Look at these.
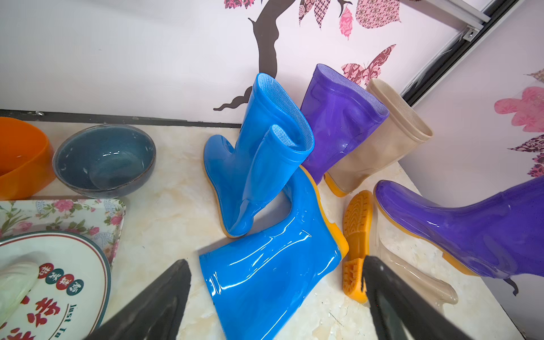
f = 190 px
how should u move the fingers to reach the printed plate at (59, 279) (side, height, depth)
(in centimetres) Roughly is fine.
30 centimeters left, 17 centimeters down, 11 centimeters forward
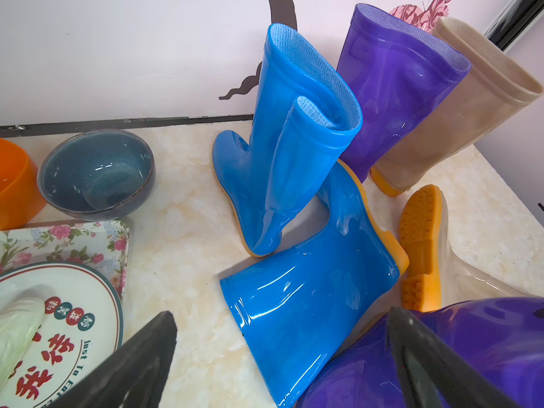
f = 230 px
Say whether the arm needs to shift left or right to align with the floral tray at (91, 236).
left
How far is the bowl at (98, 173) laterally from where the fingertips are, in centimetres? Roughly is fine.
29 centimeters left
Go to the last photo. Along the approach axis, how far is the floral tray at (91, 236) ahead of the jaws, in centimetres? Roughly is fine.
21 centimeters
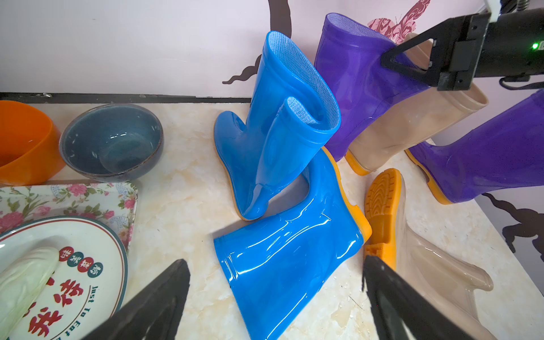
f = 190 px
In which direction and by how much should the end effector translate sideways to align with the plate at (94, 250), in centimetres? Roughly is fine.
27 centimeters left
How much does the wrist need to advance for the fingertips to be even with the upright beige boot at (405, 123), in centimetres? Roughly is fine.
29 centimeters
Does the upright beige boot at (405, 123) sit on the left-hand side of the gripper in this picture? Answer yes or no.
no
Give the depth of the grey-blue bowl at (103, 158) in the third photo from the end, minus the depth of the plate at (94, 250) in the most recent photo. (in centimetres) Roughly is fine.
8 centimeters
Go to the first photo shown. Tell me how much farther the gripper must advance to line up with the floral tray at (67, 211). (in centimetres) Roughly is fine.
19 centimeters
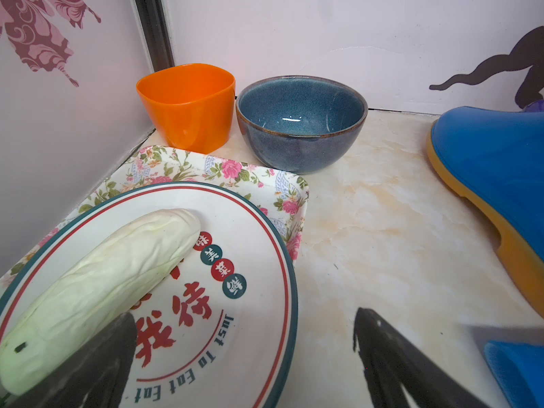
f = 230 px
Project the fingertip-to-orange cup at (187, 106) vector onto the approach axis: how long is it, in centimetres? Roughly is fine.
19 centimeters
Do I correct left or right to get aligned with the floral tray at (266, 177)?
right
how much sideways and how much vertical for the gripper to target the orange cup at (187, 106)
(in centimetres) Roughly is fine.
6 centimeters left, 6 centimeters up
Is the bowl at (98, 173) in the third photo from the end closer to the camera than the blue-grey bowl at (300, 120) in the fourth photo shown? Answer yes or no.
no
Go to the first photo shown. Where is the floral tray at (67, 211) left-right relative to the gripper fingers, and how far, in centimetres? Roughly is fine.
35 centimeters left
